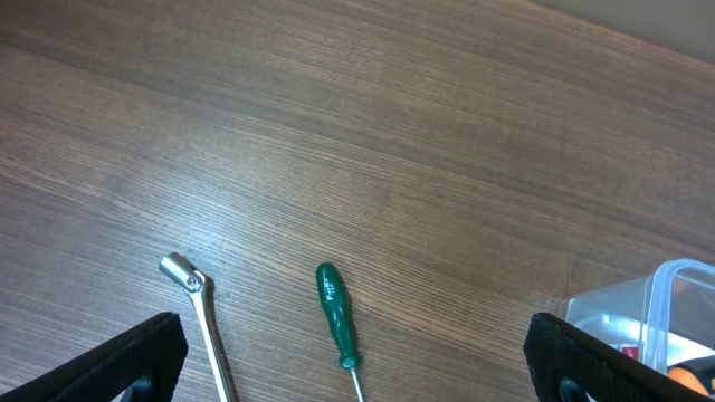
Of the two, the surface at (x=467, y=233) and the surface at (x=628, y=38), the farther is the surface at (x=628, y=38).
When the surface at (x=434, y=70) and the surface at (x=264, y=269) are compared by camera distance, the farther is the surface at (x=434, y=70).
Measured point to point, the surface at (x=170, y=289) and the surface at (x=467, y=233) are two hundred thirty-four millimetres apart.
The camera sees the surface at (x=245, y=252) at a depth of two hundred seventy-eight millimetres.
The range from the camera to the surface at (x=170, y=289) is two hundred sixty-three millimetres.
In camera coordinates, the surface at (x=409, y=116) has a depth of three hundred thirty-seven millimetres.
